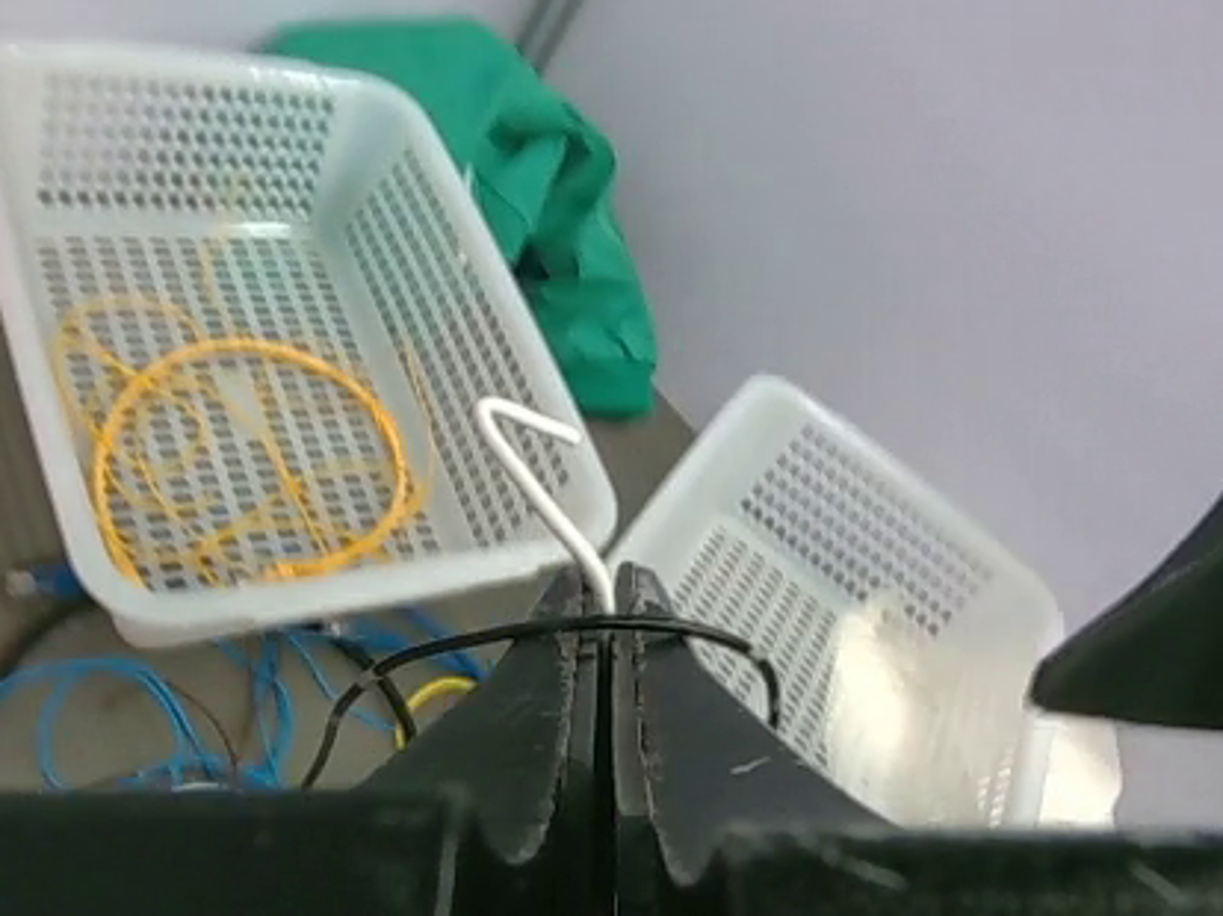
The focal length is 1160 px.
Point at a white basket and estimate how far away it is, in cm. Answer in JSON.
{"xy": [285, 202], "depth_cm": 73.6}
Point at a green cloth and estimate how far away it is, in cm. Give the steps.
Location: (542, 163)
Endpoints: (369, 21), (654, 341)
Apparent span = √((654 − 369)² + (341 − 21)²) = 429 px
Physical span ≈ 30.4 cm
Depth = focal length × physical span ÷ apparent span = 1160 × 30.4 ÷ 429 = 82.2 cm
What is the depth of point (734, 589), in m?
0.784
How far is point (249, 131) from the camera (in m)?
0.691
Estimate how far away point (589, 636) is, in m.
0.117
